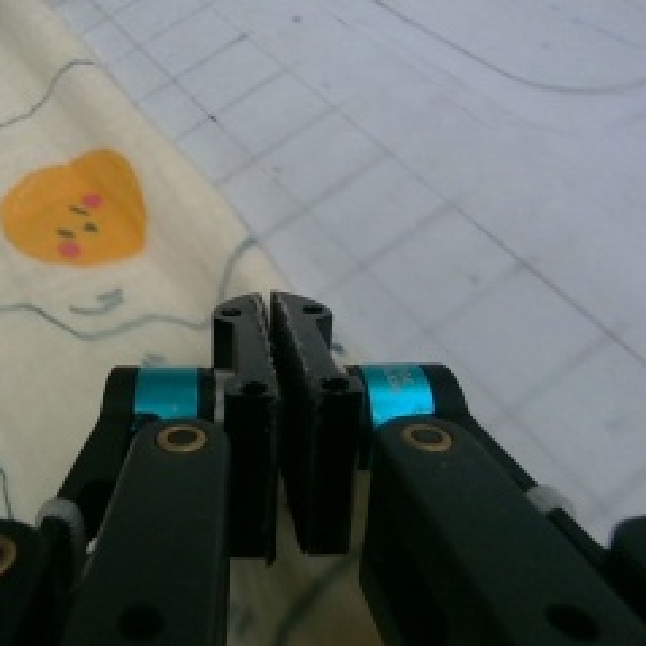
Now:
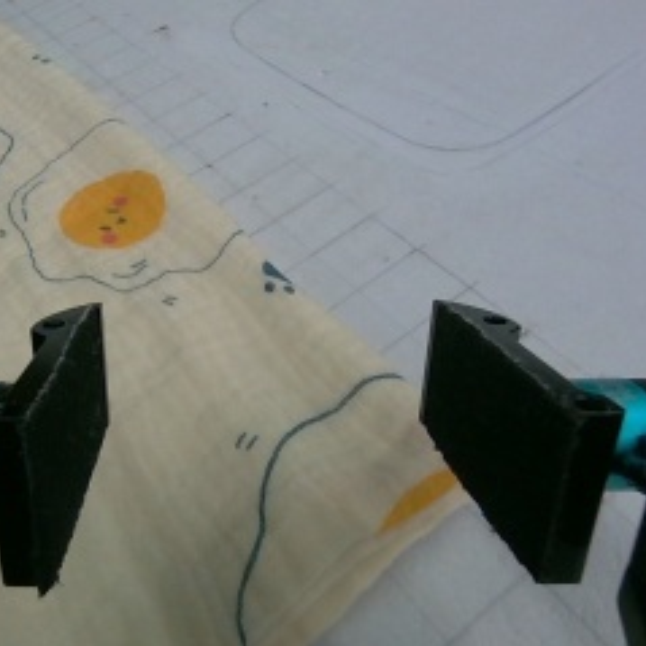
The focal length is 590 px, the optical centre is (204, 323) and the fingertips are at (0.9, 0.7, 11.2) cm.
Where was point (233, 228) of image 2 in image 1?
[240, 239]
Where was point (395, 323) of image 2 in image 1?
[484, 390]
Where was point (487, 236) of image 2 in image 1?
[640, 241]
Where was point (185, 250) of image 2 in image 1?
[177, 288]
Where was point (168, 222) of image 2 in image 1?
[156, 242]
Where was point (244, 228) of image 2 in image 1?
[258, 227]
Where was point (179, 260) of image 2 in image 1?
[169, 303]
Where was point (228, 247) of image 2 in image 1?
[231, 280]
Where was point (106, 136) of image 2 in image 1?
[74, 88]
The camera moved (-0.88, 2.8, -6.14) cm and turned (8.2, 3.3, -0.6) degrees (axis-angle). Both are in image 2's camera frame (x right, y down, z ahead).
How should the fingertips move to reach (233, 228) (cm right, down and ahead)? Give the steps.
In image 1: (240, 239)
Lens distortion: small
Without the rotation = (240, 239) rotated by (-8.2, -3.3, 0.6) degrees = (206, 324)
Disparity in y = 324 − 228 = 96 px
Pixels from centre = 324 − 323 = 1 px
Depth = (focal length × move down − pixels from centre × move ahead) ÷ disparity = (590 × 2.8 − 1 × (-6.14)) ÷ 96 = (1652 − (-6.14)) ÷ 96 = 1658.14 ÷ 96 = 17.3 cm
Right of the camera = (x − centre x) × depth ÷ focal length = (233 − 204) × 17.3 ÷ 590 = 0.9 cm
Down from the camera = (y − centre y) × depth ÷ focal length = (228 − 323) × 17.3 ÷ 590 = -2.8 cm
From the fingertips = (right, down, depth) − fingertips = (0.9, -2.8, 17.3) − (0.9, 0.7, 11.2) = (0.0, -3.5, 6.1) cm
Is that point where the fingertips would close? no
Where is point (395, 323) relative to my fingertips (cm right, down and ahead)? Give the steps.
In image 1: (484, 390)
Lens distortion: small
Without the rotation = (484, 390) rotated by (-8.2, -3.3, 0.6) degrees = (449, 477)
Disparity in y = 477 − 323 = 154 px
Pixels from centre = 477 − 323 = 154 px
Depth = (focal length × move down − pixels from centre × move ahead) ÷ disparity = (590 × 2.8 − 154 × (-6.14)) ÷ 154 = (1652 − (-945.56)) ÷ 154 = 2597.56 ÷ 154 = 16.9 cm
Right of the camera = (x − centre x) × depth ÷ focal length = (395 − 204) × 16.9 ÷ 590 = 5.5 cm
Down from the camera = (y − centre y) × depth ÷ focal length = (323 − 323) × 16.9 ÷ 590 = 0.0 cm
From the fingertips = (right, down, depth) − fingertips = (5.5, 0.0, 16.9) − (0.9, 0.7, 11.2) = (4.6, -0.7, 5.7) cm
Is that point where the fingertips would close? no
